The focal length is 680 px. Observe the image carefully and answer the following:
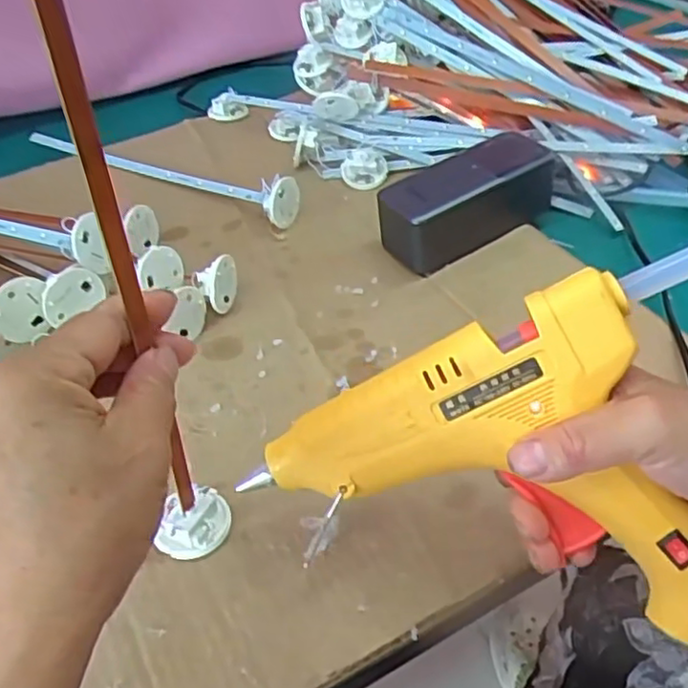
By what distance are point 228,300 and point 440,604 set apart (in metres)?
0.249

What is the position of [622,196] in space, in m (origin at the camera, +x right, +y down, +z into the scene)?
(0.226, -0.120, 0.551)

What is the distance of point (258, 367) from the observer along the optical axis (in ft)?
1.422

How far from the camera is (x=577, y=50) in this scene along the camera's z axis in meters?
0.629

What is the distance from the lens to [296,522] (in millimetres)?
349

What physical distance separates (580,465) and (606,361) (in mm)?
43

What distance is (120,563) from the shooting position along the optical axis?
0.653 feet

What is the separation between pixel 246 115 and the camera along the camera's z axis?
2.196 ft

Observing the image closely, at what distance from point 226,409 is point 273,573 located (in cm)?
11.1

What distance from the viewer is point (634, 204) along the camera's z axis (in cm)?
55.1

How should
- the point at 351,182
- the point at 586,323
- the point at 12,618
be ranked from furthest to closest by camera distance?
1. the point at 351,182
2. the point at 586,323
3. the point at 12,618

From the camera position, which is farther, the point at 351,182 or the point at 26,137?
the point at 26,137

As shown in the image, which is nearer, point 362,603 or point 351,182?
point 362,603

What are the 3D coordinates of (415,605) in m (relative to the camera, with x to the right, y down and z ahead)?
(0.033, 0.122, 0.318)

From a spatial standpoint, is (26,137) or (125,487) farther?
(26,137)

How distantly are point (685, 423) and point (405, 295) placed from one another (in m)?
0.256

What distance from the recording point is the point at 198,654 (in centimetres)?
30.6

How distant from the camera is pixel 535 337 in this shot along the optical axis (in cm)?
28.0

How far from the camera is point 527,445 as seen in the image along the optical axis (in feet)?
0.889

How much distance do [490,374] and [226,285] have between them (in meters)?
0.239

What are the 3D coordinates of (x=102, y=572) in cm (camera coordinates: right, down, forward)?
(-6.9, 6.5, 19.4)

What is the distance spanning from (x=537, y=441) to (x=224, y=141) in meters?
0.497

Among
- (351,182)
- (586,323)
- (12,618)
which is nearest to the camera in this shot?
(12,618)
